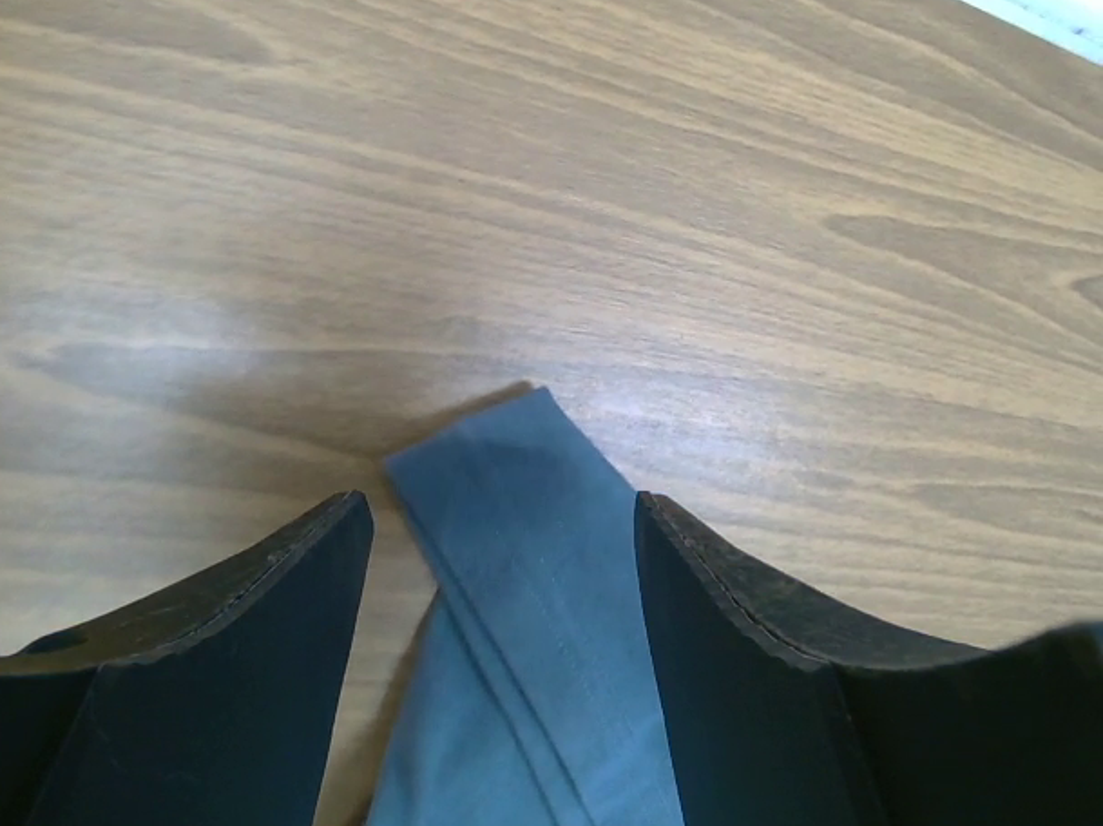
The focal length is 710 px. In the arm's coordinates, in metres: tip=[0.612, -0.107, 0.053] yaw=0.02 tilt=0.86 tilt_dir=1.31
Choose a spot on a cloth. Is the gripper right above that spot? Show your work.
Cloth: pixel (529, 745)
Going straight down, the gripper lands at: (472, 487)
Offset right in the image ≈ 0.016 m
Offset up in the image ≈ -0.070 m
Image right, in the arm's axes = (cos(yaw), sin(yaw)) = (cos(0.02), sin(0.02)) = (1.000, 0.020)
Image up, in the arm's axes = (-sin(yaw), cos(yaw)) = (-0.020, 1.000)
Move = offset right · image right + offset up · image up = 0.016 · (1.000, 0.020) + (-0.070) · (-0.020, 1.000) = (0.017, -0.070) m
New position = tip + move = (0.612, -0.107) + (0.017, -0.070) = (0.629, -0.177) m
Distance to move = √(0.017² + (-0.070)²) = 0.072 m
Lined up (within 0.02 m)? 0.072 ≥ 0.02, so no
